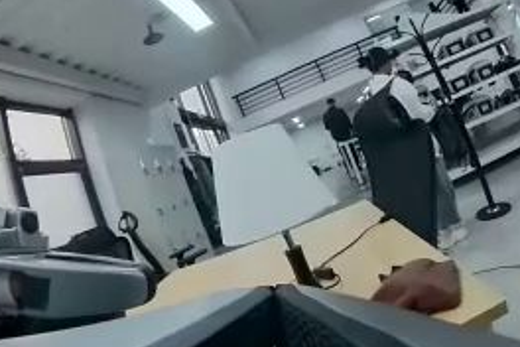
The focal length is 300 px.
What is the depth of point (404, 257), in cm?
59.2
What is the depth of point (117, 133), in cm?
337.2
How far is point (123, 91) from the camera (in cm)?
365.0
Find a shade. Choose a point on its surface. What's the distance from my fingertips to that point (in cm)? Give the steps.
Where the fingertips would meet: at (257, 282), depth ≈ 10.7 cm
Shade: at (272, 192), depth ≈ 46.0 cm
Forward = object depth - fingertip depth = 46.0 - 10.7 = 35.3 cm
Right of the fingertips ≈ 0.2 cm
Down from the fingertips ≈ 2.5 cm
Straight-line distance = √(forward² + right² + down²) = √(35.3² + 0.2² + 2.5²) = 35.4 cm
